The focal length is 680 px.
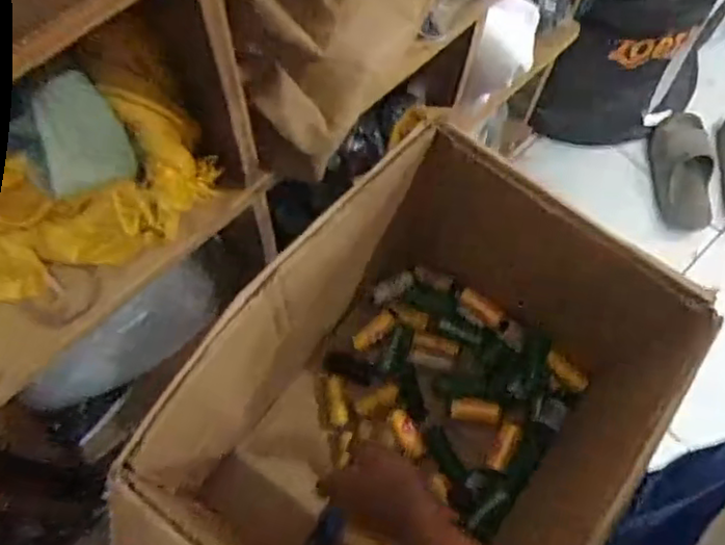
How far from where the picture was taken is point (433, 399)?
0.731m

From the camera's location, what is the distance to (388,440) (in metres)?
0.715

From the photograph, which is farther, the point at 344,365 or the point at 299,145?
the point at 344,365

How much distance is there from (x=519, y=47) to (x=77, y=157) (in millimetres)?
582

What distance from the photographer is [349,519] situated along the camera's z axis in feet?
2.210

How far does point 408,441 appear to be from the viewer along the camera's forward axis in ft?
2.348

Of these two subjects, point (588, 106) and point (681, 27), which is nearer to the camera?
point (681, 27)

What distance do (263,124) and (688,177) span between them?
109.9 cm

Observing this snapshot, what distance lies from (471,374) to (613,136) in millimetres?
926

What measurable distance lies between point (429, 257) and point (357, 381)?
159mm

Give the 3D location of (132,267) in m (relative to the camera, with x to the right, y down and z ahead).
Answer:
(-0.214, -0.004, 0.630)

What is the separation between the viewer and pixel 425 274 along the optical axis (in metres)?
0.760

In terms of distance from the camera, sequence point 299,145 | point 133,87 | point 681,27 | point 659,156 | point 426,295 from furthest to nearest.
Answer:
point 659,156
point 681,27
point 426,295
point 299,145
point 133,87

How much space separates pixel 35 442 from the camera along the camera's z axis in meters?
0.822

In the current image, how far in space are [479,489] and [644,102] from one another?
103.7 centimetres

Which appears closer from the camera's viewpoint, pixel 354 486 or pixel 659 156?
pixel 354 486

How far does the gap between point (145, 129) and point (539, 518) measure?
0.523m

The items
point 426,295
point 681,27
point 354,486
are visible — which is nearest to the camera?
point 354,486

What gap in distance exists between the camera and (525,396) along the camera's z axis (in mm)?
728

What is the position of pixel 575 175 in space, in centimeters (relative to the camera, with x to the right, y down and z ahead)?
(44.9, -20.5, 143.0)

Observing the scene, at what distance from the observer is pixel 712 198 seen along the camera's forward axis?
54.99 inches

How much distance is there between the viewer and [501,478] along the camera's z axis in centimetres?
70.2

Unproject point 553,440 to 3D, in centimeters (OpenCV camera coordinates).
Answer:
(20.0, 17.6, 71.4)
